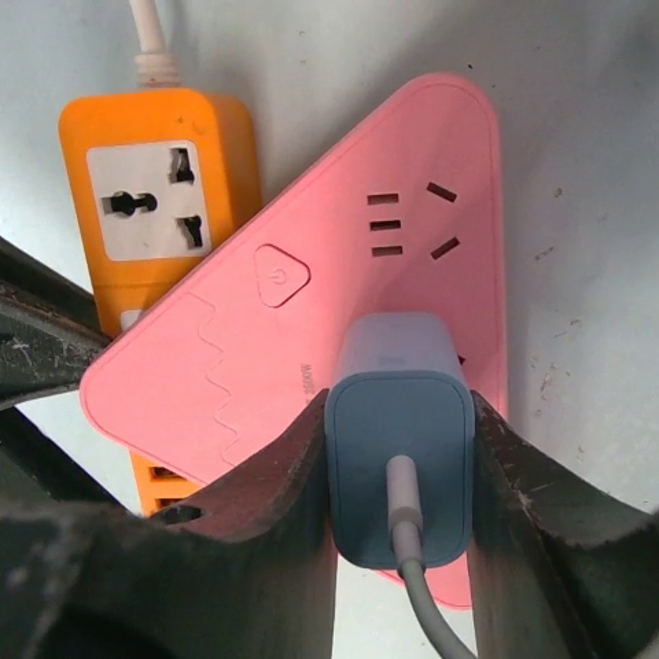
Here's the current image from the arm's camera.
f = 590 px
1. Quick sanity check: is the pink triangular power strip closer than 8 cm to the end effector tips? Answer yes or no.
Yes
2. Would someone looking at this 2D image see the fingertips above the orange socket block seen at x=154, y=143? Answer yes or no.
No
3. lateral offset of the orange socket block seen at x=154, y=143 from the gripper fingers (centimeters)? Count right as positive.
-7.1
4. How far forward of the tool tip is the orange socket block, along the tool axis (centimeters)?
6.6
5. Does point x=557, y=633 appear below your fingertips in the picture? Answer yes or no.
Yes
